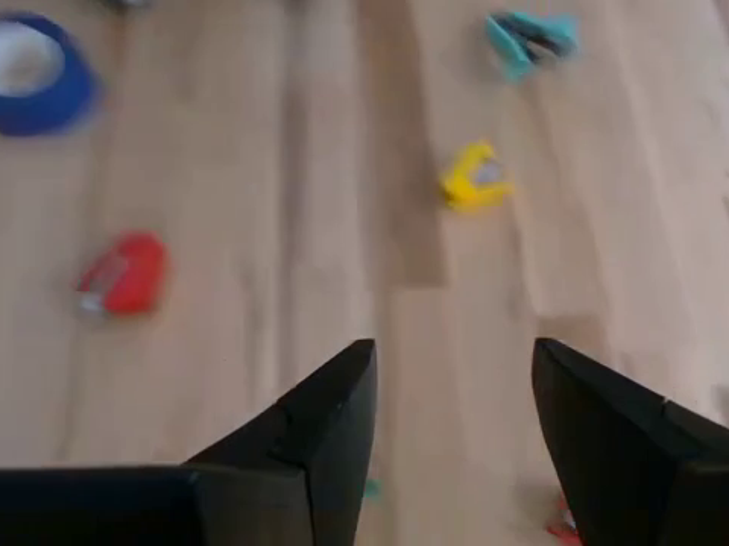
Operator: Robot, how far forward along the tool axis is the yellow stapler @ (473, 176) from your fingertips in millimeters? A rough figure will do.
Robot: roughly 177 millimeters
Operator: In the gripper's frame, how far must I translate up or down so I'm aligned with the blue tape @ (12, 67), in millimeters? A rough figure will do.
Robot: up: 68 millimeters
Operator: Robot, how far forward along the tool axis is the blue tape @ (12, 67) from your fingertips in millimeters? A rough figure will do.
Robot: roughly 196 millimeters
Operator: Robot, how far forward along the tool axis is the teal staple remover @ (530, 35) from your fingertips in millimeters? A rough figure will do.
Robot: roughly 250 millimeters
